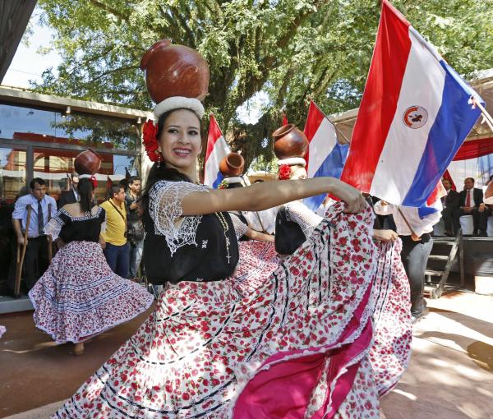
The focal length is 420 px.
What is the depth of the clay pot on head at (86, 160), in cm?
473.8
